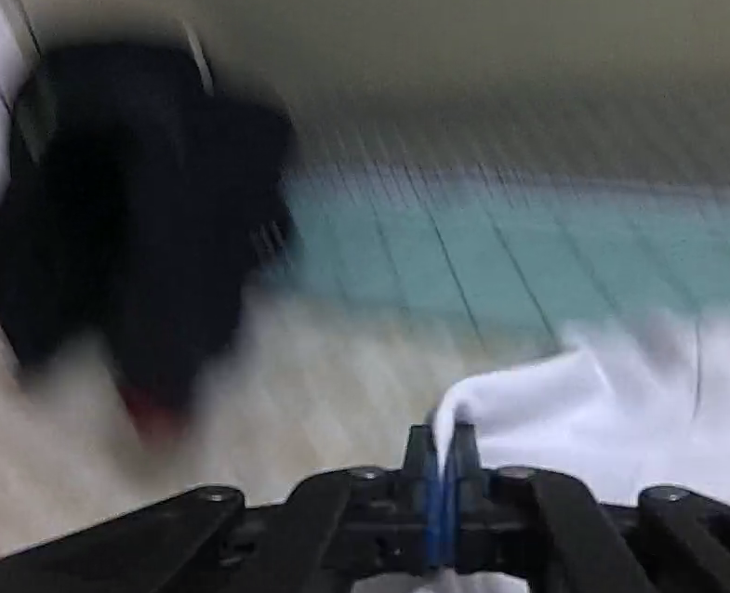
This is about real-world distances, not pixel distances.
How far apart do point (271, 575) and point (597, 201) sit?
1.142ft

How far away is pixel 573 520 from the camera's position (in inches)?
3.25

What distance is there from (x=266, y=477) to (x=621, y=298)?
20.2cm

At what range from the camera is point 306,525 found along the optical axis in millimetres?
83

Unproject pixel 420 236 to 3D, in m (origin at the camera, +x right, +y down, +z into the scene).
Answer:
(0.035, -0.038, 0.440)

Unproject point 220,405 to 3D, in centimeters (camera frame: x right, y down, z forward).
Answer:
(-9.0, 6.7, 41.9)

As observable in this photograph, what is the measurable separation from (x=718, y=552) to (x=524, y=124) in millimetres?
419

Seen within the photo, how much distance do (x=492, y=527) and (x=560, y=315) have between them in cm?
25.0

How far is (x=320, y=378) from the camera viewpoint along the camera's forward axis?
0.387 meters

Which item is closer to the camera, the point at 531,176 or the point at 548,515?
the point at 548,515

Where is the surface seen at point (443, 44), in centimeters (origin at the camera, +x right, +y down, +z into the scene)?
(5.0, -17.1, 44.5)

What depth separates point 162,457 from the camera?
410 mm

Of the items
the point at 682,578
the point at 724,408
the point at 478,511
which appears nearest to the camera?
the point at 682,578

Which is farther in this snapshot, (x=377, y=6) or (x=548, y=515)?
(x=377, y=6)

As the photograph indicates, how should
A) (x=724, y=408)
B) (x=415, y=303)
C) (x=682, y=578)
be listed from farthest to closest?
(x=415, y=303), (x=724, y=408), (x=682, y=578)

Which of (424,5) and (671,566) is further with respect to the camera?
(424,5)

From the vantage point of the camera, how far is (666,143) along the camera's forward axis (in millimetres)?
369

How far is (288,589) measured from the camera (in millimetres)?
67

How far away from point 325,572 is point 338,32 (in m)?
0.473

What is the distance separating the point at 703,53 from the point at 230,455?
350mm

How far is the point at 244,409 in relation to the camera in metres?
0.404

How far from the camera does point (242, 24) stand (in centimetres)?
53.8

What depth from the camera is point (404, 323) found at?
385 millimetres
